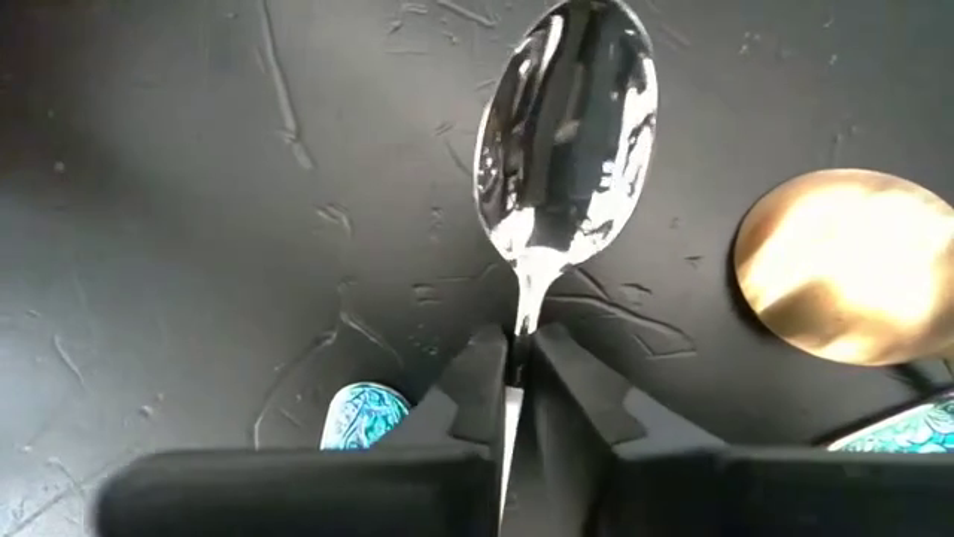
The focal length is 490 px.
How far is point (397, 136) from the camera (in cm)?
11.0
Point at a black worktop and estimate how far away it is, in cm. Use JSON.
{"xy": [178, 194], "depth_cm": 11.6}
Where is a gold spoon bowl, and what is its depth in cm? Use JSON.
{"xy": [842, 267], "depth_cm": 9.9}
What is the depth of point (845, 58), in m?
0.10
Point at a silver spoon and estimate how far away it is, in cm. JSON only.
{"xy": [567, 127], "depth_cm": 8.8}
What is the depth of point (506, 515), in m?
0.11
